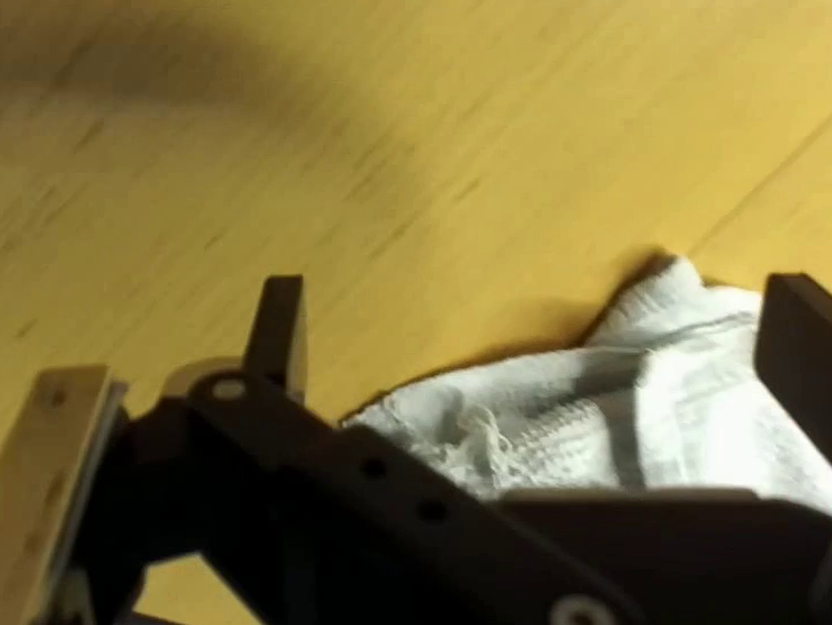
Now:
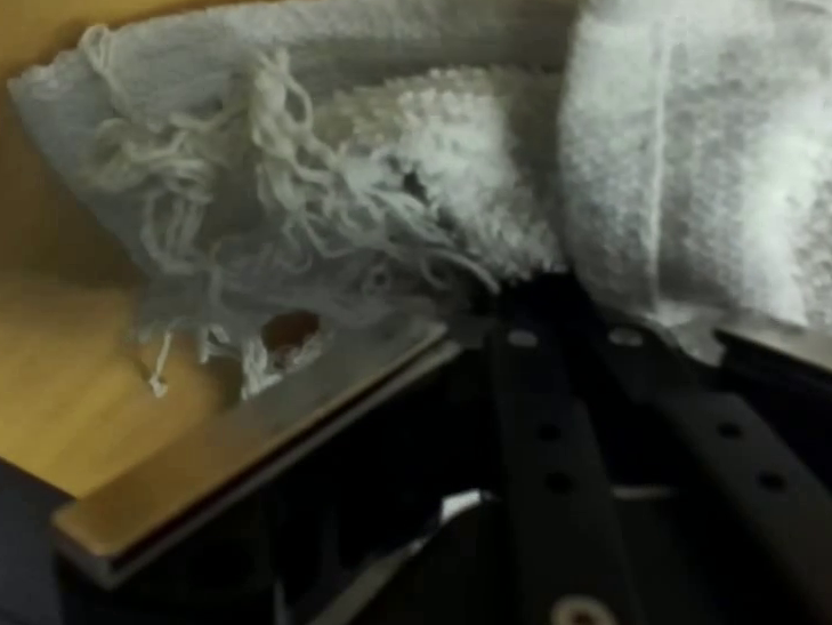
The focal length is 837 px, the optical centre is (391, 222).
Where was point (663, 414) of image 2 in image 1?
on the gripper
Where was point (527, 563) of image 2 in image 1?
on the gripper
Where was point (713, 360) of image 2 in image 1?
on the gripper
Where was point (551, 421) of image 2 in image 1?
on the gripper
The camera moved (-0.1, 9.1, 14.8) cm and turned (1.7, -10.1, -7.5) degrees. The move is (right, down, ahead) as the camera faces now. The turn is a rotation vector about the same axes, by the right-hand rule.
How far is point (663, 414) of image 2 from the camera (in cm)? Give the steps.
Match in image 1: it moves with the camera, so can't triangulate
Depth ≈ 10.2 cm
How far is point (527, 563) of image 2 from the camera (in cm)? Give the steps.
Match in image 1: it moves with the camera, so can't triangulate
Depth ≈ 7.8 cm
